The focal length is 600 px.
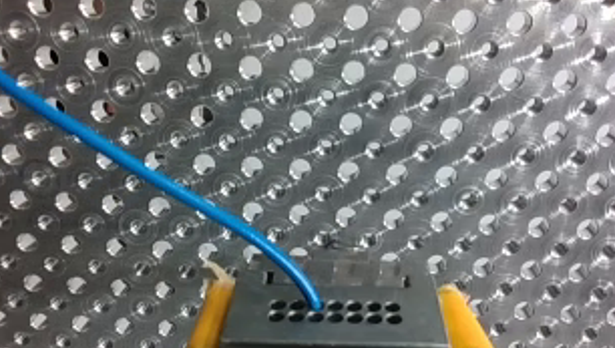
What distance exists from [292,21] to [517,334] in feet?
0.54

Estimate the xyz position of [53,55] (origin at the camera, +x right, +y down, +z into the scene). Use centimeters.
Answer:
(-9.9, -4.6, 24.5)

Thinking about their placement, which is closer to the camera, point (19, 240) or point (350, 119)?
point (350, 119)

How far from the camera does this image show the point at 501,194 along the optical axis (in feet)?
0.81

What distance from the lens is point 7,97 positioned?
25.1cm

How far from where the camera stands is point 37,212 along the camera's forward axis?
26.5 cm

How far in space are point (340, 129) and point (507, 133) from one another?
0.216ft

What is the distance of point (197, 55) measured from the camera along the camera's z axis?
0.24m

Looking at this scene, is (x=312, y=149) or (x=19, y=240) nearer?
(x=312, y=149)

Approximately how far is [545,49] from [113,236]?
192mm

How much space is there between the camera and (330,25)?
23.2 centimetres

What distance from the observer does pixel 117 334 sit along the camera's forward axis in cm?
28.1

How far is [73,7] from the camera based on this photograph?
238mm

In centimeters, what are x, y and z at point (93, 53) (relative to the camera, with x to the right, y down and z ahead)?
(-8.3, -4.7, 24.3)

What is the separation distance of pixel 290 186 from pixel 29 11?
0.393ft

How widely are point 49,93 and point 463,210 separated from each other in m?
0.17

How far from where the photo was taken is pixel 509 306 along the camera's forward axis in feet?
0.85

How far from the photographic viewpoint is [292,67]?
0.24m

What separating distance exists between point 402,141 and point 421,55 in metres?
0.03

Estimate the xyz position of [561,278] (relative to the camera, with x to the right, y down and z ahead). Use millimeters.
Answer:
(109, 45, 255)

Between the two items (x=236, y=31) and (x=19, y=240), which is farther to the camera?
(x=19, y=240)
